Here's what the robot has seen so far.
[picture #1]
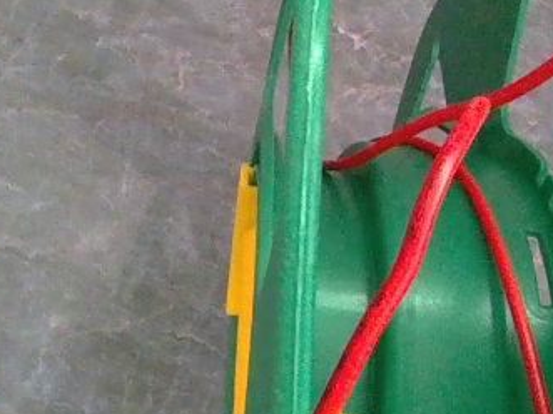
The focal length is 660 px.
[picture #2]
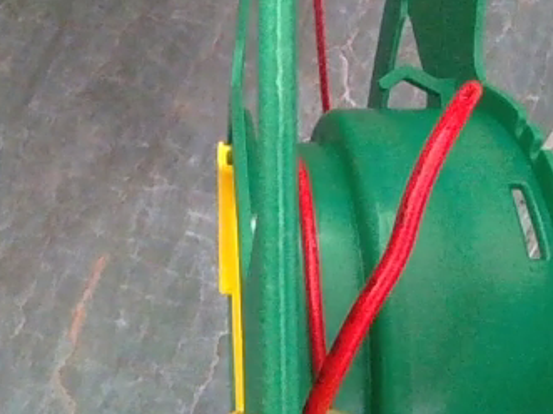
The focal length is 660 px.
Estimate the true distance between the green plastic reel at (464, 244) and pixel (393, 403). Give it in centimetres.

3.5 centimeters.

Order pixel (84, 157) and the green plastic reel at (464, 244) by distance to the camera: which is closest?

The green plastic reel at (464, 244).

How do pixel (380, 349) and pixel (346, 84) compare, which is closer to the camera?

Pixel (380, 349).

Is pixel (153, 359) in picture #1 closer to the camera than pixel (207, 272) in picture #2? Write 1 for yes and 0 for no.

1

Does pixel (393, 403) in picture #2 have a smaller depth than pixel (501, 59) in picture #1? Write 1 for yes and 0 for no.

1

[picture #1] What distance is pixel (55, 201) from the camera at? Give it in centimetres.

33.2 centimeters.

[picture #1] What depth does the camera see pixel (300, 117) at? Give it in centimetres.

6.0 centimeters.

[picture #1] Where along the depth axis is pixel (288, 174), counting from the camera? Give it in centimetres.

6.0 centimeters.

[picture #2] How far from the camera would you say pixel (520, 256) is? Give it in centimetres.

12.8 centimeters.

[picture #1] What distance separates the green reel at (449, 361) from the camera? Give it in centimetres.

12.3 centimeters.

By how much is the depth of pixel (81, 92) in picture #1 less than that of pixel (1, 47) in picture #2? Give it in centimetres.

6.6 centimeters.

